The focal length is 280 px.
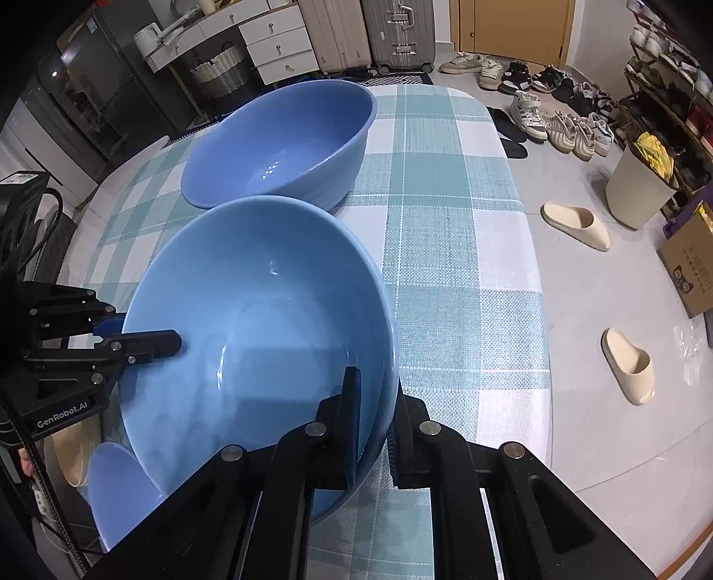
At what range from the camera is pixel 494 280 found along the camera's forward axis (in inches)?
7.49

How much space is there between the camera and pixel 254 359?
0.18m

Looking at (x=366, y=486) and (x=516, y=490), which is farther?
(x=366, y=486)

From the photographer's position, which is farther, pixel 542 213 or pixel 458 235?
pixel 542 213

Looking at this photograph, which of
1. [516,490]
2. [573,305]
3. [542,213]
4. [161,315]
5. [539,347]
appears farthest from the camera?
[542,213]

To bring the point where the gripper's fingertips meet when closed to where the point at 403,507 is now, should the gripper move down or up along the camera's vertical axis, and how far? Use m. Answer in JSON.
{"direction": "down", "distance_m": 0.096}

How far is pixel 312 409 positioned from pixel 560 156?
1192 millimetres

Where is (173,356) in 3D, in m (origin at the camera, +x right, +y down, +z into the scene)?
(-0.136, 0.033, 0.154)

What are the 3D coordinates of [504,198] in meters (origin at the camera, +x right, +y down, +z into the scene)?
(0.124, -0.101, 0.213)

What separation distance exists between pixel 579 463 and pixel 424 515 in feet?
2.10

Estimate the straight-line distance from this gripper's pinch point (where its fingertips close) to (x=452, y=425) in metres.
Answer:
0.07

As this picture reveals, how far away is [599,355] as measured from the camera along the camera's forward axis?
0.53 m

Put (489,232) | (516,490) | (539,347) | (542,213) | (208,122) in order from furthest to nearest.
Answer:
(208,122) → (542,213) → (489,232) → (539,347) → (516,490)

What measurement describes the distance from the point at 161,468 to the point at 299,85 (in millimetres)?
335

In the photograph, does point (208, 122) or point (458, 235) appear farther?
point (208, 122)

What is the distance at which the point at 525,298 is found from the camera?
0.18 meters

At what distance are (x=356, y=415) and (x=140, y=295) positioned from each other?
0.511 ft

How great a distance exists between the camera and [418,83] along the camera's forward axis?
3.359 feet

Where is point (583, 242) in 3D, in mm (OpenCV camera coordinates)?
(664, -206, 633)

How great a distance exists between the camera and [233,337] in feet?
0.61

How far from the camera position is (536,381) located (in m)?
0.16

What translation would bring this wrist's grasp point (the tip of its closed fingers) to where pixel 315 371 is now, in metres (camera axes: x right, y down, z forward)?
(-0.036, 0.005, 0.048)

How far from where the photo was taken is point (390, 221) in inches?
8.75

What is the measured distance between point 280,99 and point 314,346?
24.1cm

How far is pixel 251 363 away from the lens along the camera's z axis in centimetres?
18.3

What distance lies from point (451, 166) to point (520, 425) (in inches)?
9.26

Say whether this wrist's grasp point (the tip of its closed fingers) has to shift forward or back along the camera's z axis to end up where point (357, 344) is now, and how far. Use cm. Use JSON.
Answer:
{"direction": "forward", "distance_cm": 2.8}
